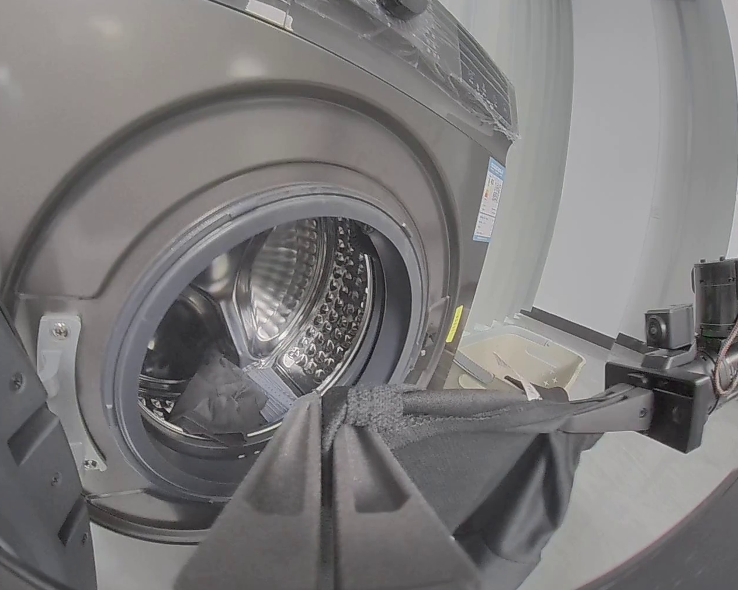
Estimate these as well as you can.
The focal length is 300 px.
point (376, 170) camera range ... 0.240 metres.
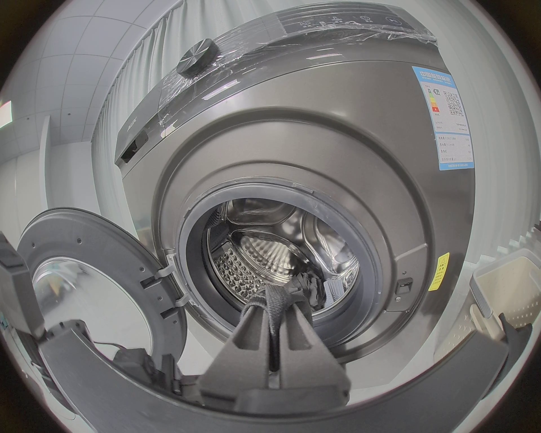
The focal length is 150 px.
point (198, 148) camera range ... 0.166 metres.
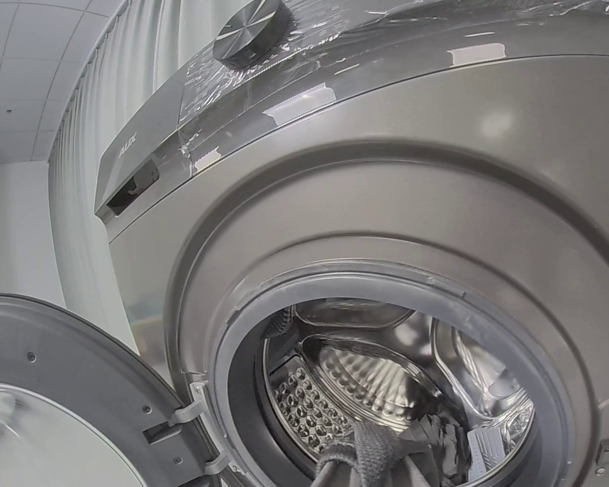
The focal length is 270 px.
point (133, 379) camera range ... 0.230 metres.
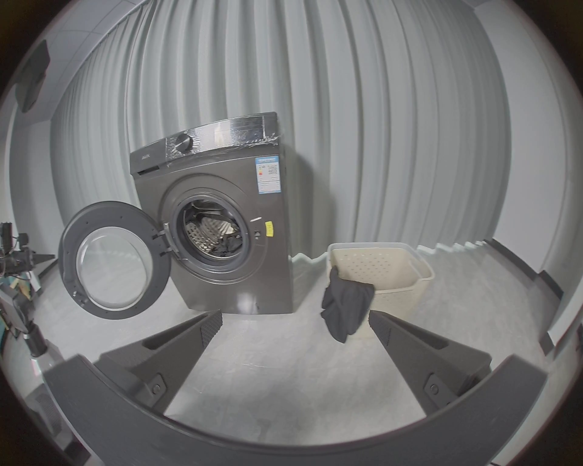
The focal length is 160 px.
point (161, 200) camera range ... 0.476 metres.
